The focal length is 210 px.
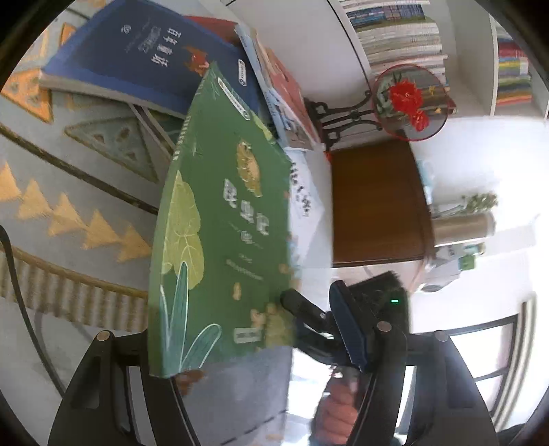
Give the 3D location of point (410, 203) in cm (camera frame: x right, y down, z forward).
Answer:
(32.7, -6.0, 42.0)

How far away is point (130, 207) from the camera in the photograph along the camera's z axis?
120 millimetres

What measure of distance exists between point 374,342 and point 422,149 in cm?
70.2

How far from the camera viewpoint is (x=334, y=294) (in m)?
0.103

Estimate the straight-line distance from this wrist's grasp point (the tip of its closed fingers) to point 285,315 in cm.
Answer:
7.6

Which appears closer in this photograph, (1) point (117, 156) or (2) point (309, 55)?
(1) point (117, 156)

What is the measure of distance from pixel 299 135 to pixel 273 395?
0.382m

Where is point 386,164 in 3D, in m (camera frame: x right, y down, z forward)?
(0.310, -0.175, 0.495)

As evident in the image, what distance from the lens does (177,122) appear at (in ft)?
0.477

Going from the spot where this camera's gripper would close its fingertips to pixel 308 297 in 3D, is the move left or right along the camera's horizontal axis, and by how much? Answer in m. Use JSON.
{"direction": "right", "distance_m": 0.061}

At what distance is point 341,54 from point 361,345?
0.507m

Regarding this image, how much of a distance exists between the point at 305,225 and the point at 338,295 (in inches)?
8.93

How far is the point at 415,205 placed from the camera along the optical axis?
0.410 meters

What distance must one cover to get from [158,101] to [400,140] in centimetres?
60.1

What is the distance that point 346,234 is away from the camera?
0.493 metres

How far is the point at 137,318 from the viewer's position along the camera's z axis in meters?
0.112

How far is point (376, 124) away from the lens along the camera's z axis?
1.423ft

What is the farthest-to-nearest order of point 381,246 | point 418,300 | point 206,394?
point 418,300, point 381,246, point 206,394

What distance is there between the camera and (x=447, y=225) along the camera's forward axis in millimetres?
380

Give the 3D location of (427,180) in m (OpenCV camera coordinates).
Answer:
(0.486, -0.150, 0.519)

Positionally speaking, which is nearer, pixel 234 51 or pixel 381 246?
pixel 234 51

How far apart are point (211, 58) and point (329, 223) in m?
0.397

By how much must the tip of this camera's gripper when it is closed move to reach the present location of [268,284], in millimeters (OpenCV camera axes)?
(-3, 12, 38)

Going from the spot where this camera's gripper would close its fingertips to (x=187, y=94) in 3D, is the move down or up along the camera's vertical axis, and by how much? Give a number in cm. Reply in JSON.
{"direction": "up", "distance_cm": 14.7}

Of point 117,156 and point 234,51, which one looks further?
point 234,51

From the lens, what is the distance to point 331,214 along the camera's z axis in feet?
1.609

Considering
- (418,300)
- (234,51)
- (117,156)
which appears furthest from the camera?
(418,300)
